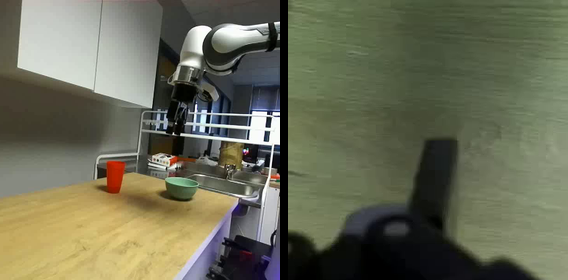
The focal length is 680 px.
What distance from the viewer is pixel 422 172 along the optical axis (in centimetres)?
14.3

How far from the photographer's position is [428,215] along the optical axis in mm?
127

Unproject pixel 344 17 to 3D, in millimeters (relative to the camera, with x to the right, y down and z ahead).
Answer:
(-54, -80, 447)

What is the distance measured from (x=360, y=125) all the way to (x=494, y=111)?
3.79 inches

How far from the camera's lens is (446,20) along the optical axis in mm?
443

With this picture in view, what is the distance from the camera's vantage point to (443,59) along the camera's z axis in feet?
1.503

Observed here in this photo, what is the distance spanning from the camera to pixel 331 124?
1.615 feet

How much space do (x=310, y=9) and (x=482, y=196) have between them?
187mm

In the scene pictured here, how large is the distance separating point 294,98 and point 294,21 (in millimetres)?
58

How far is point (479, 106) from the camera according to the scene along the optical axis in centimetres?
47.6

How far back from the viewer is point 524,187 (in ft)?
1.675

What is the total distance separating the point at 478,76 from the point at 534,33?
0.049 meters

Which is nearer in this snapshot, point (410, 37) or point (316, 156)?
point (410, 37)

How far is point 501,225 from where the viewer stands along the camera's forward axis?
0.532 metres

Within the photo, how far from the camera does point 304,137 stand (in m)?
0.501

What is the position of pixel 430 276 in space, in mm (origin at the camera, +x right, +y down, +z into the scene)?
(1, 20, 103)

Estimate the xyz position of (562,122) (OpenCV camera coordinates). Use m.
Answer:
(0.096, -0.013, 0.478)

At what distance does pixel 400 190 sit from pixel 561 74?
6.02 inches

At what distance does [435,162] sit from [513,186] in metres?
0.371
